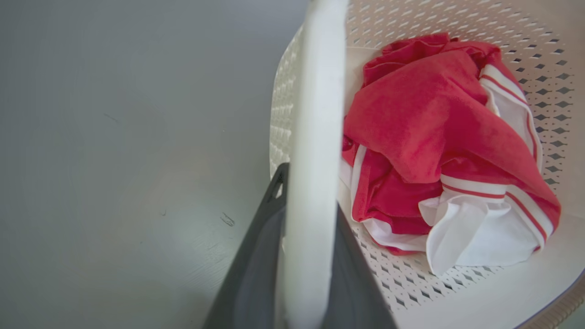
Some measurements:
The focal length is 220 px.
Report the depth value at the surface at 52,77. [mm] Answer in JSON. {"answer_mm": 190}
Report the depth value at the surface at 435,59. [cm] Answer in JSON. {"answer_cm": 15.7}
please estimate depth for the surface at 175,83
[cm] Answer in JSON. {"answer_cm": 21.1}
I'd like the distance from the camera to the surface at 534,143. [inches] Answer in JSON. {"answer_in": 7.1}
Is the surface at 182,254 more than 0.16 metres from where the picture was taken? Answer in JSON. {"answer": true}
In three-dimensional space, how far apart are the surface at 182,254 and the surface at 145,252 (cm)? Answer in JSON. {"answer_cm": 3.5}
